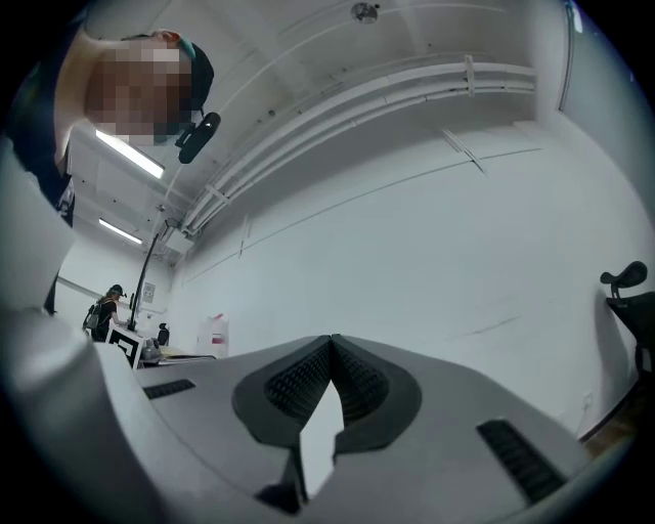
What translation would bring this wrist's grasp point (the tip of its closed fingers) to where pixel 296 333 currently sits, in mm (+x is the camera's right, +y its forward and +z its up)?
(-234, 895, -449)

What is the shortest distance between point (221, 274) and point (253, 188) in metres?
1.49

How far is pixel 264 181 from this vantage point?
220.0 cm

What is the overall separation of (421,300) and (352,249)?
0.53 metres

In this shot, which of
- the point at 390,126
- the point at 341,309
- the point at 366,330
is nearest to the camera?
the point at 366,330

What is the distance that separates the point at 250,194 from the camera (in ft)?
7.45

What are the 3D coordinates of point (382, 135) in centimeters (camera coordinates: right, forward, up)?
(56.6, 139.3, 138.7)

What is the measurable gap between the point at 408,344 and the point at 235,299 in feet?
5.28

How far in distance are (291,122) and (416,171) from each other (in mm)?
1119

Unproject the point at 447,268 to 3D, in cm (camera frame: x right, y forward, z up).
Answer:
(62.5, 71.5, -4.2)

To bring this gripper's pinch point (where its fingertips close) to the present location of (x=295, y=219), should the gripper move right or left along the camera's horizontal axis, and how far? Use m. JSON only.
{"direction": "left", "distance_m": 0.340}

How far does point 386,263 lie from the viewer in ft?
2.93

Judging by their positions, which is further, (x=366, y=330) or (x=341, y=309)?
(x=341, y=309)

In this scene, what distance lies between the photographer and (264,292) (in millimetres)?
1291

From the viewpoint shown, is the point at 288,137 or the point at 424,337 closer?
the point at 424,337

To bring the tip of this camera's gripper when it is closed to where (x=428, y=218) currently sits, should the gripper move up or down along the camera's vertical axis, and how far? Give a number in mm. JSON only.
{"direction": "up", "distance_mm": 318}

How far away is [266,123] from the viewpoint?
169.9cm

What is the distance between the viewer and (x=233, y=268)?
5.565 ft

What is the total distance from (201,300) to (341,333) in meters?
2.29

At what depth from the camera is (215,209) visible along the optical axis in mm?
1823

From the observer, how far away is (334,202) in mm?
1291

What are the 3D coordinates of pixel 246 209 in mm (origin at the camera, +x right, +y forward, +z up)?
(-1303, 2139, 790)

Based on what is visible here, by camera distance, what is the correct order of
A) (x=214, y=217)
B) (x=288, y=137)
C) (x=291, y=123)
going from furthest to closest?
(x=214, y=217) → (x=288, y=137) → (x=291, y=123)

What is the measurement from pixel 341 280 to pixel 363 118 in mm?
1392

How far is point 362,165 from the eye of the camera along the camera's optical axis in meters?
1.35

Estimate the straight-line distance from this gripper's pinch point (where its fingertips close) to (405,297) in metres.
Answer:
0.80
